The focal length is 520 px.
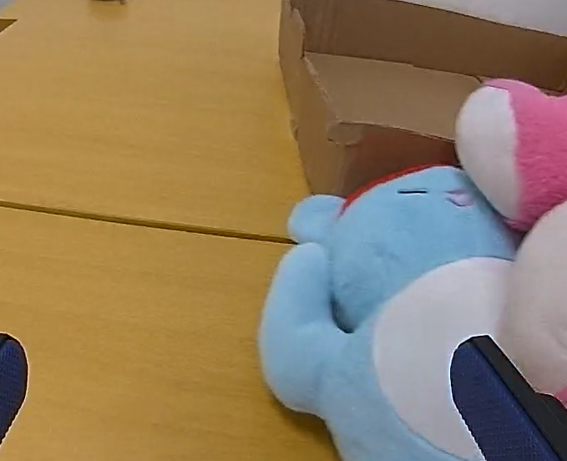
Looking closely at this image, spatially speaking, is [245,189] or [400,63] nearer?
[245,189]

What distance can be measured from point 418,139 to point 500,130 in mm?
80

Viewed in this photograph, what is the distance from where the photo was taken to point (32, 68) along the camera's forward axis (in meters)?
0.481

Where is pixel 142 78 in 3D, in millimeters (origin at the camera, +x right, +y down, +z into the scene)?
(-141, -152, 486)

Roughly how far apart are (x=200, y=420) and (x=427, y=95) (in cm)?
43.6

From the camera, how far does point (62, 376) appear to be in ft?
0.754

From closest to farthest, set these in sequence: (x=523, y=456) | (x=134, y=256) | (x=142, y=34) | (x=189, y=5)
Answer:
(x=523, y=456) < (x=134, y=256) < (x=142, y=34) < (x=189, y=5)

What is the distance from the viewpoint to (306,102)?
1.224 feet

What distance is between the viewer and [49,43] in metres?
0.538

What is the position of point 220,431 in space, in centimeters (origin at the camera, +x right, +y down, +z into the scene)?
(-2.8, 9.4, 22.5)

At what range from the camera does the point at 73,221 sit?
1.031 feet

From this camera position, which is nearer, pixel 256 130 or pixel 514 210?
pixel 514 210

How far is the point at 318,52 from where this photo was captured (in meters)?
0.577

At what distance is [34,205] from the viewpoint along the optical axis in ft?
1.043

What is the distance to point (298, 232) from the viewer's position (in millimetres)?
287

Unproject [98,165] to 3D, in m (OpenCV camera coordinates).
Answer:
(-0.139, -0.047, 0.364)

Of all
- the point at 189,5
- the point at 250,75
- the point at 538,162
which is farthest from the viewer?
the point at 189,5

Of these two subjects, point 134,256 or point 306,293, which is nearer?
point 306,293

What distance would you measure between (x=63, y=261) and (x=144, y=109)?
0.654 feet

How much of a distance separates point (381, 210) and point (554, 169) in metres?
0.082

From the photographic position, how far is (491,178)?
0.665 ft

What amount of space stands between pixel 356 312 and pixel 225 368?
75 millimetres

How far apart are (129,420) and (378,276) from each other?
131 millimetres
